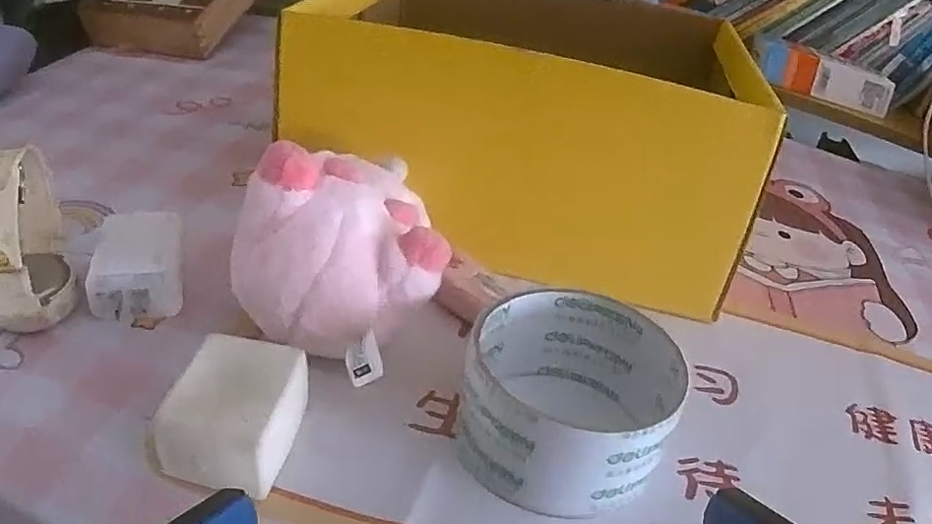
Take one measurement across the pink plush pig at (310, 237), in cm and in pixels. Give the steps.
Physical span ≈ 8.0 cm
Opposite edges: (243, 204), (431, 298)
Span in pixels = sqrt((431 - 243)^2 + (298 - 204)^2) = 210 px
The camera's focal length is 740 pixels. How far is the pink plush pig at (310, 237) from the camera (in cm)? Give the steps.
Distance from the camera = focal length * physical span / span in pixels = 740 * 8.0 / 210 = 28.2 cm
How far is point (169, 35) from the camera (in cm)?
56.8
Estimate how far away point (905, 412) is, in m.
0.332
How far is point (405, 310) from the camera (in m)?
0.280
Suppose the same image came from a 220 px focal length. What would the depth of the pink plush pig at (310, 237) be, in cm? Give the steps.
Distance from the camera = focal length * physical span / span in pixels = 220 * 8.0 / 210 = 8.4 cm
